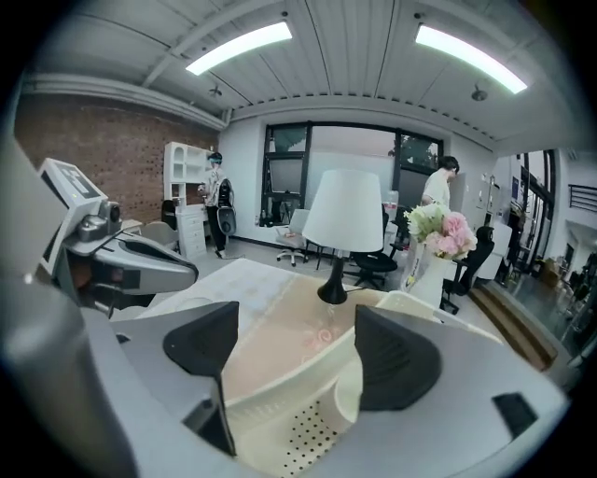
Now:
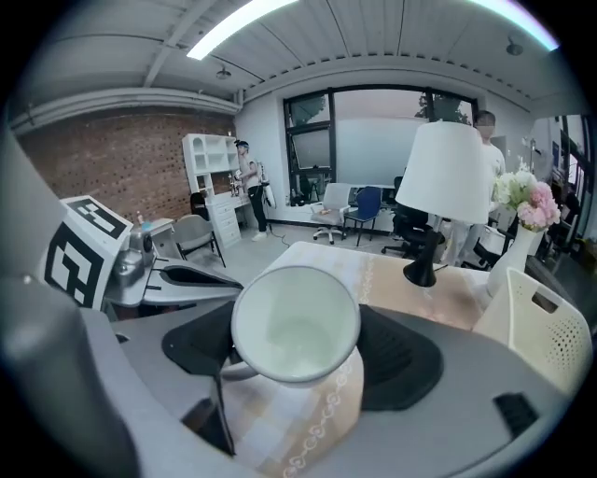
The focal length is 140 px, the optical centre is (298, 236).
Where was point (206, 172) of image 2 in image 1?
[182, 181]
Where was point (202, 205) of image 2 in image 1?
[172, 214]
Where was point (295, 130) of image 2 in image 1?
[272, 155]
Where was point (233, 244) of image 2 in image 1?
[197, 256]
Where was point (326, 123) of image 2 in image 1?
[301, 153]
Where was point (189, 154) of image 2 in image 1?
[169, 161]
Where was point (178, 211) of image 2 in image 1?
[148, 215]
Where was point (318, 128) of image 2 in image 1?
[293, 157]
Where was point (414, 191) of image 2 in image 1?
[309, 225]
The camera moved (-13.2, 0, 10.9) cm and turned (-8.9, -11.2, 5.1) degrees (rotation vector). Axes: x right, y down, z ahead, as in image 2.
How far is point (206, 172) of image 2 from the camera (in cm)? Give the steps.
Same point in image 1: (182, 181)
Lens distortion: too large to triangulate
Depth by eye ≈ 197.5 cm
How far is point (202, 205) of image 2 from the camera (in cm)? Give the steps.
Same point in image 1: (172, 214)
Lens distortion: too large to triangulate
Depth by eye ≈ 187.1 cm
